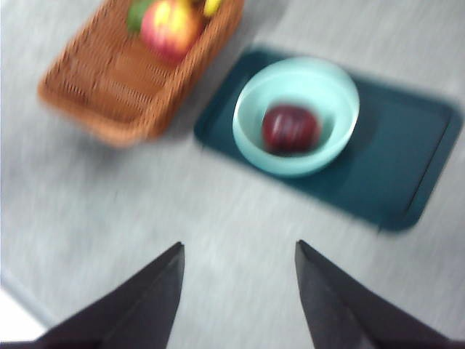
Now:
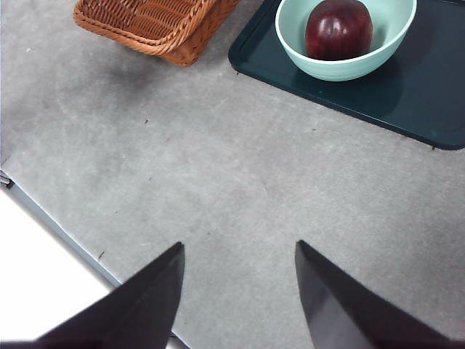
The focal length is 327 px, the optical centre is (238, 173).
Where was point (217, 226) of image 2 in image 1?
[188, 307]
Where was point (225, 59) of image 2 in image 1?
[191, 132]
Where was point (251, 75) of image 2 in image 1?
[215, 151]
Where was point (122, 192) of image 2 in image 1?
[94, 270]
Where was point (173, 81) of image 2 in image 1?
[141, 152]
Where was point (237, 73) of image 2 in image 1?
[203, 147]
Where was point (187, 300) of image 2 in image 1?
out of view
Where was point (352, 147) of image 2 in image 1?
[309, 229]
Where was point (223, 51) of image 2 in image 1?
[188, 123]
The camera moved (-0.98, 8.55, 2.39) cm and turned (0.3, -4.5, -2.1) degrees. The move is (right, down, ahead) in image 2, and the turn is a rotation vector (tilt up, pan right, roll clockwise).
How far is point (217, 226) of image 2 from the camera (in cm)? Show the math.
Same point in image 1: (188, 307)
Lens distortion: small
Corrected for the turn = (188, 307) rotated by (-0.3, 4.5, 2.1) degrees = (209, 306)
Parallax in y = 306 − 226 = 80 px
Pixels from centre = 306 − 173 = 133 px
Depth = (focal length × move down − pixels from centre × move ahead) / parallax = (327 × 8.55 − 133 × 2.39) / 80 = (2795.85 − 317.87) / 80 = 2477.98 / 80 = 31.0 cm
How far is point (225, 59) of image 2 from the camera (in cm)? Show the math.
Same point in image 1: (191, 132)
Lens distortion: small
Corrected for the turn = (191, 132) rotated by (-0.3, 4.5, 2.1) degrees = (218, 133)
Parallax in y = 133 − 59 = 74 px
Pixels from centre = 133 − 173 = -40 px
Depth = (focal length × move down − pixels from centre × move ahead) / parallax = (327 × 8.55 − (-40) × 2.39) / 74 = (2795.85 − (-95.6)) / 74 = 2891.45 / 74 = 39.1 cm
